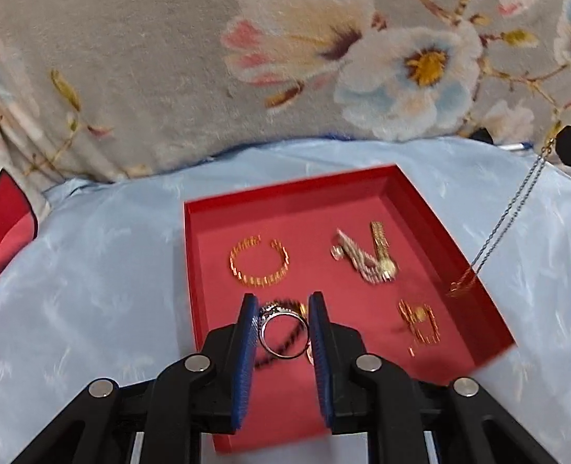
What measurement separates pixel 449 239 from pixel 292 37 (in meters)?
0.28

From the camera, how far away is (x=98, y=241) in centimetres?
33.9

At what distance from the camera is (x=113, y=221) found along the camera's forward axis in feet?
1.19

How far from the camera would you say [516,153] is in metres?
0.46

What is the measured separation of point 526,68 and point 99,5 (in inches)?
23.14

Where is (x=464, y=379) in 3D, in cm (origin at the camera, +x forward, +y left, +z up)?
(6.7, -4.6, -3.8)

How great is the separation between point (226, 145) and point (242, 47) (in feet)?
0.50

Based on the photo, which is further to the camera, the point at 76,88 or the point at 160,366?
the point at 76,88

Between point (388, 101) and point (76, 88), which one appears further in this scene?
point (388, 101)

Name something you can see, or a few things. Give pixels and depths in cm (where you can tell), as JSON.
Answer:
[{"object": "floral grey blanket", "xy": [282, 10], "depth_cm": 28.9}, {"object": "light blue bed cover", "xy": [73, 297], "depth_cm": 29.0}, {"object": "dark beaded bracelet", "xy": [282, 342]}, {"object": "watch", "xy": [381, 253], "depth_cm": 32.1}, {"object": "gold bracelet", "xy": [259, 263]}, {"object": "red tray", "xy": [486, 313], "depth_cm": 23.7}]

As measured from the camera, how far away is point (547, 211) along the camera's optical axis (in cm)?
35.7

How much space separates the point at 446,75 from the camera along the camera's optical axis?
369 mm

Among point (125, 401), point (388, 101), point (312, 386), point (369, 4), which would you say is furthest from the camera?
point (388, 101)

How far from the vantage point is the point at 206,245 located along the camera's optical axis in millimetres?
338

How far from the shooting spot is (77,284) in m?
0.30

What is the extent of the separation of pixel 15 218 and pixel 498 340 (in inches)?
21.98

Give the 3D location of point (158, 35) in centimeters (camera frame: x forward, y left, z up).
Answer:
(29.0, 14.3, 21.9)

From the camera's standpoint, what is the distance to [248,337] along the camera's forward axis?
0.307 ft
